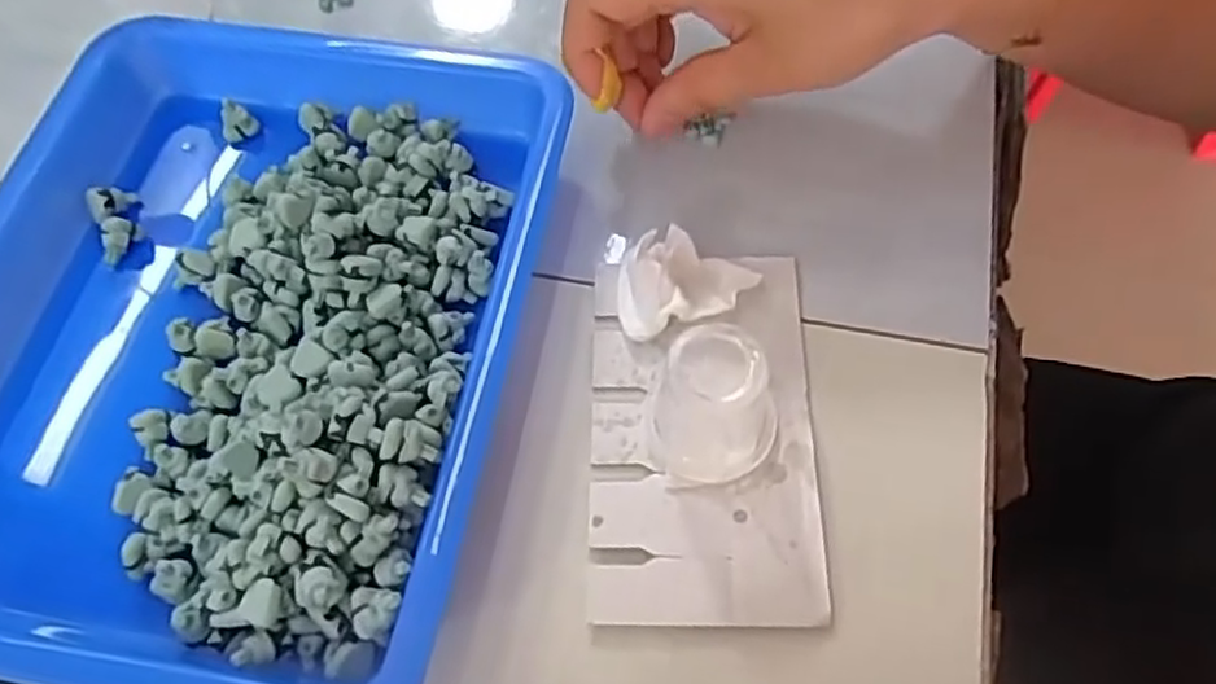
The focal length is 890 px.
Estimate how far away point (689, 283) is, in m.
0.267
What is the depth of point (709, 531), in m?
0.257
